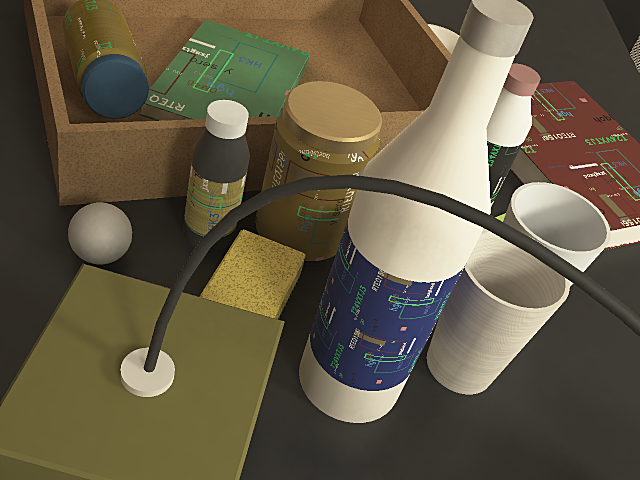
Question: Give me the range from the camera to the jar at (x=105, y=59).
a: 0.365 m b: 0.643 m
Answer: b: 0.643 m

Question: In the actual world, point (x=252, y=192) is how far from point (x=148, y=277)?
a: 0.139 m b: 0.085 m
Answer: a: 0.139 m

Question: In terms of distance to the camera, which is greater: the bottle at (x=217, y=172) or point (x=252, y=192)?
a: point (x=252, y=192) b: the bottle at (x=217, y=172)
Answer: a: point (x=252, y=192)

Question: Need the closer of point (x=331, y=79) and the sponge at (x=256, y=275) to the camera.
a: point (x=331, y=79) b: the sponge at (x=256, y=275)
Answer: b: the sponge at (x=256, y=275)

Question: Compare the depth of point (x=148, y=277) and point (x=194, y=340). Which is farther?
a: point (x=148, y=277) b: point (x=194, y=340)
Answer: a: point (x=148, y=277)

